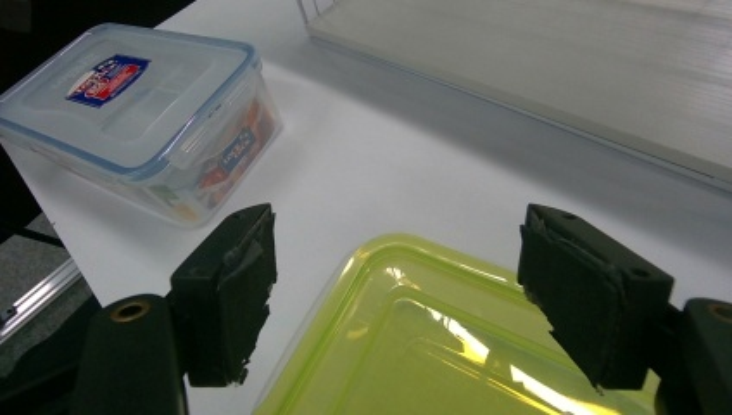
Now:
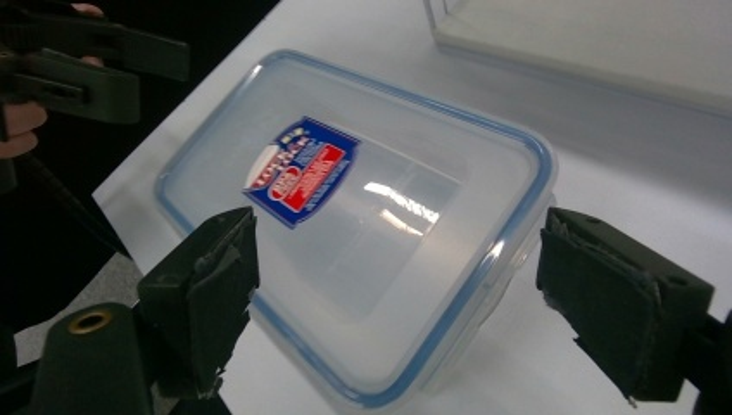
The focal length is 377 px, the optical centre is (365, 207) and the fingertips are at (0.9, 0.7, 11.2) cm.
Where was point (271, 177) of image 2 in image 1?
[87, 86]
